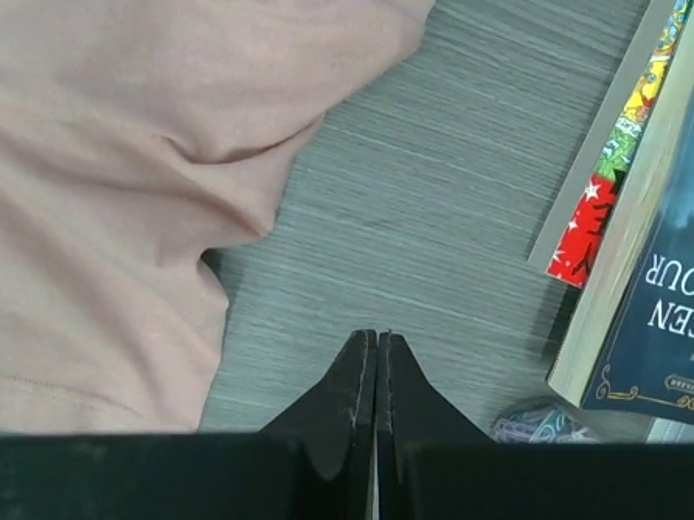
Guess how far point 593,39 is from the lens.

0.281m

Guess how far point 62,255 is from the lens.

0.268m

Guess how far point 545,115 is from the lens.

0.286m

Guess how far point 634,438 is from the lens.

0.332m

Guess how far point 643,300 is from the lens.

0.269m

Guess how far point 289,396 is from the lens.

0.303m

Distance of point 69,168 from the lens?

0.255m

